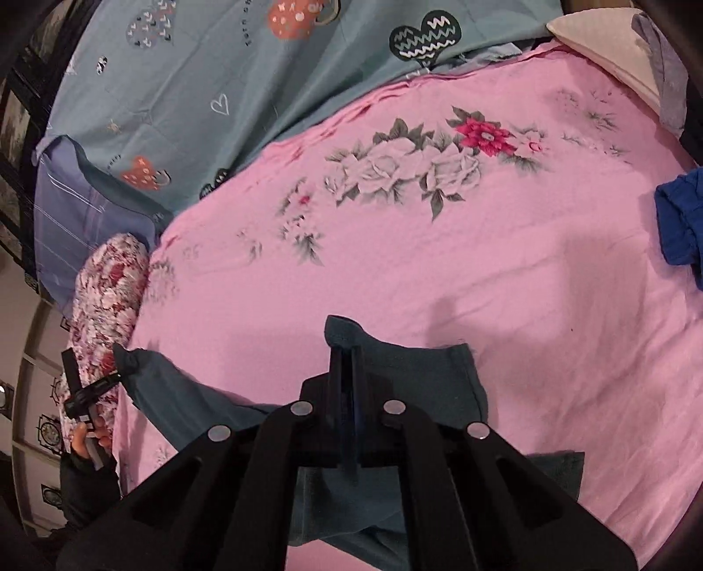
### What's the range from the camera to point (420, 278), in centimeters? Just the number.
21.8

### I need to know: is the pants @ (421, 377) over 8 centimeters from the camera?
Yes.

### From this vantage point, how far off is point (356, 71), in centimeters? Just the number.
38.6

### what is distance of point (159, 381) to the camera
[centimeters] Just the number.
35.7

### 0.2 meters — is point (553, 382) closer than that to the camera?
Yes.

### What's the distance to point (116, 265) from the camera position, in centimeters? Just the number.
60.7

